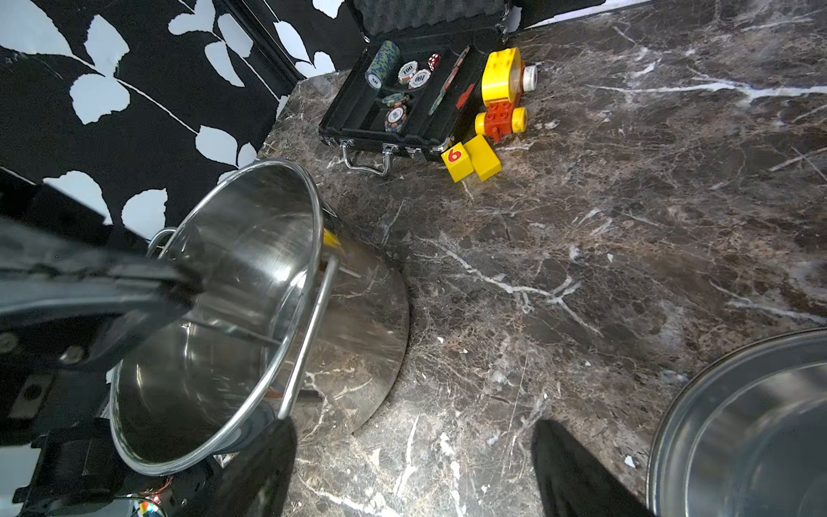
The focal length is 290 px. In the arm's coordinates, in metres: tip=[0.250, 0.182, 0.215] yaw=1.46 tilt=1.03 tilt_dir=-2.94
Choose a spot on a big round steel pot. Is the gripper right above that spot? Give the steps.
Big round steel pot: at (297, 318)
Where the gripper would land: (518, 432)
Gap right in the picture ≈ -0.097 m
Gap up in the picture ≈ 0.059 m
Picture right, in the arm's axes = (cos(yaw), sin(yaw)) = (cos(1.46), sin(1.46)) = (0.111, 0.994)
Picture up, in the arm's axes = (-sin(yaw), cos(yaw)) = (-0.994, 0.111)
Move = gap right · picture right + gap up · picture up = -0.097 · (0.111, 0.994) + 0.059 · (-0.994, 0.111) = (-0.069, -0.090) m
Goal = tip + move = (0.250, 0.182) + (-0.069, -0.090) = (0.181, 0.092) m
Distance to move = √((-0.069)² + (-0.090)²) = 0.113 m
Lined up (within 0.02 m)? 0.113 ≥ 0.02, so no
